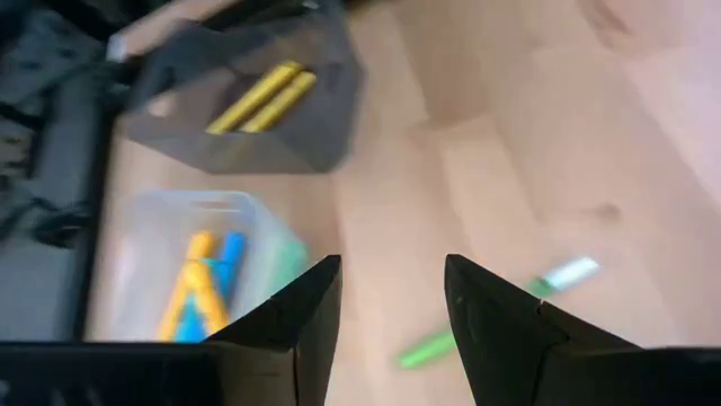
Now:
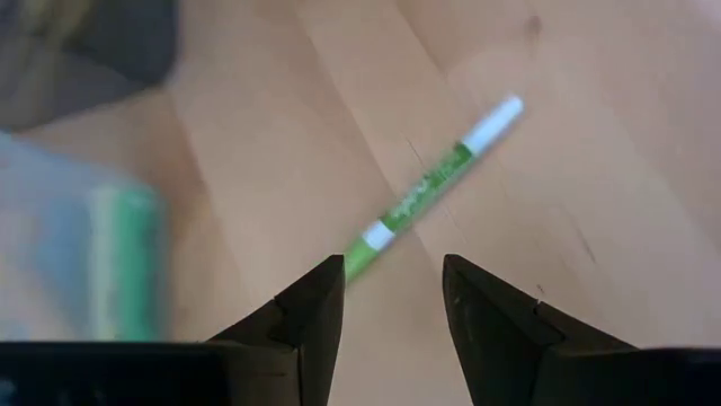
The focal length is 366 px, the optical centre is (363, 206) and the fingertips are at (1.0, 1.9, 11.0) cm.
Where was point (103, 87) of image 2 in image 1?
[286, 163]
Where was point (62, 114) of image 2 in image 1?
[251, 171]
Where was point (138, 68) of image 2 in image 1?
[314, 155]
